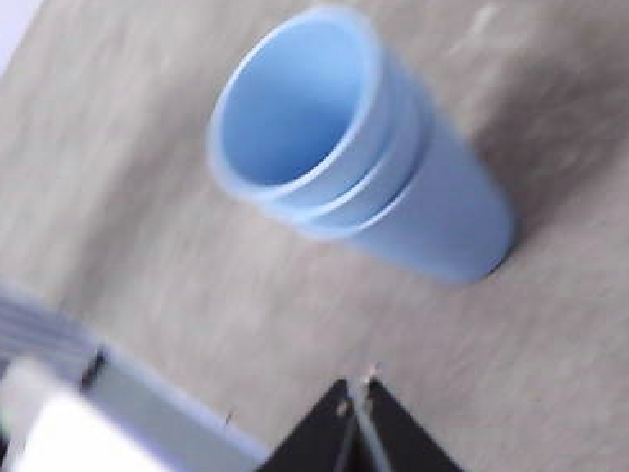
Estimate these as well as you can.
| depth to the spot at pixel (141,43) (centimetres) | 69 |
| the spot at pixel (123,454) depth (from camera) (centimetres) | 50 |
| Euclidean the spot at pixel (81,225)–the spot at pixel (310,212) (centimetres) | 40 |
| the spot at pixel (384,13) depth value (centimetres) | 50 |
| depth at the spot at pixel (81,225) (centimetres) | 64 |
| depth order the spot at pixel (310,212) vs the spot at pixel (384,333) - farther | spot at pixel (384,333) |
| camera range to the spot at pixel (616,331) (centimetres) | 32 |
